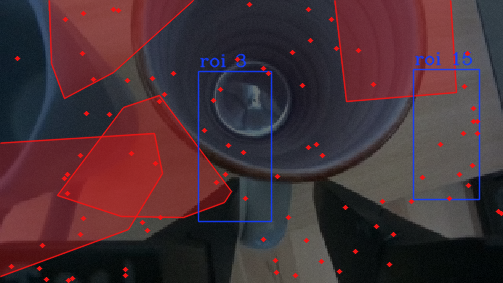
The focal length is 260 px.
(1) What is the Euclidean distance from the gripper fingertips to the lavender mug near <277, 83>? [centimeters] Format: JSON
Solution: {"answer_cm": 7.0}
